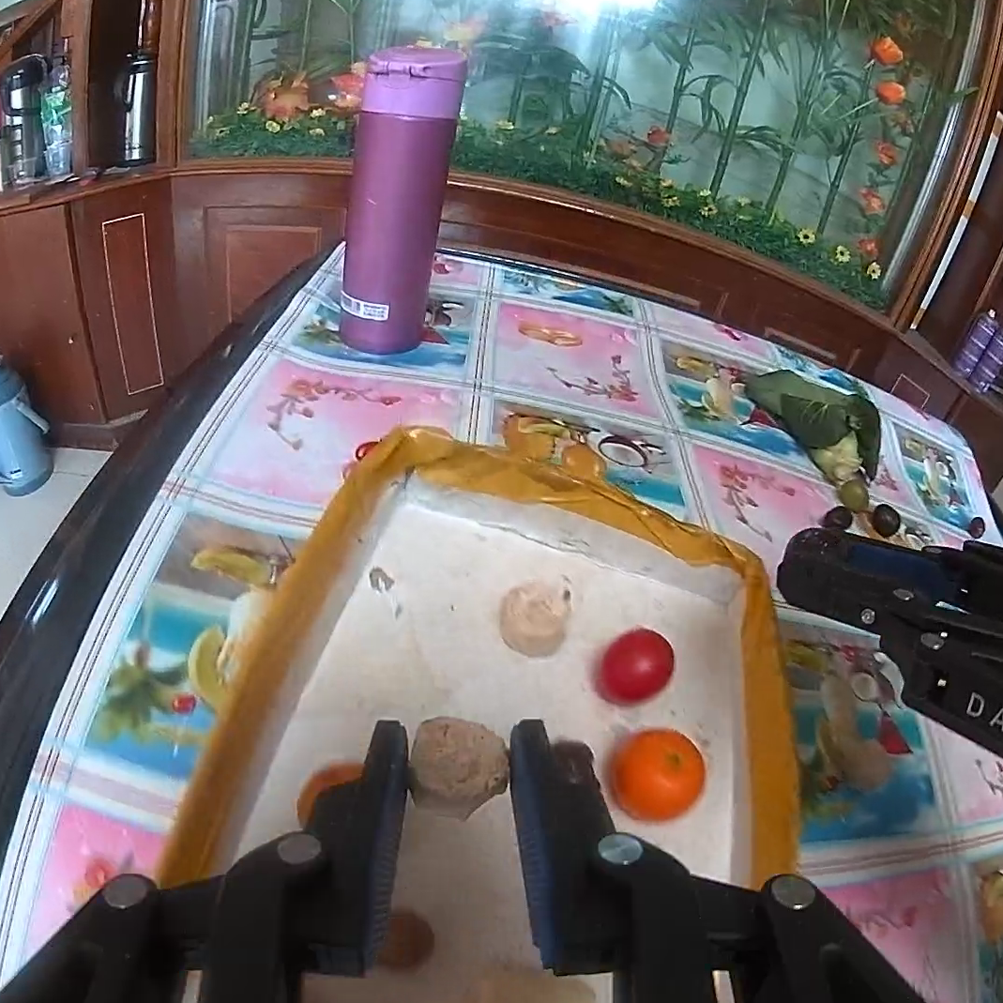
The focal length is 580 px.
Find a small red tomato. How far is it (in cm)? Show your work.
Pixel: (639, 661)
Edge pixels: (605, 697), (664, 638)
Apparent size = √((664 − 605)² + (697 − 638)²) = 83 px
Real size ≈ 3.4 cm
Distance = focal length × real size ÷ apparent size = 580 × 3.4 ÷ 83 = 23.8 cm
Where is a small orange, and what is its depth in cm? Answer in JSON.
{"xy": [660, 766], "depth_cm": 18.9}
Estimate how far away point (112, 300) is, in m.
1.057
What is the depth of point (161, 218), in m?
0.982
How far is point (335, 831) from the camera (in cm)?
8.1
